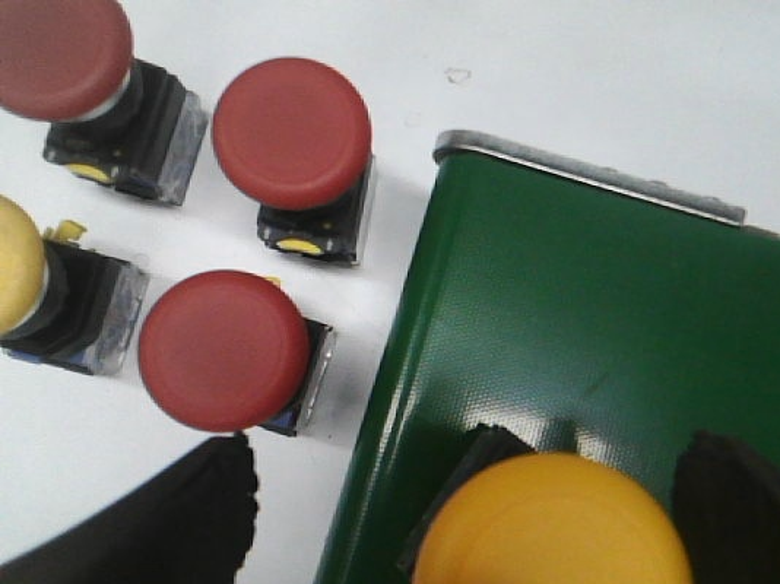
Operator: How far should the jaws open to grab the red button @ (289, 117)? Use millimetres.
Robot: 37
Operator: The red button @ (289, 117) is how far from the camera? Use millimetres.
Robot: 174
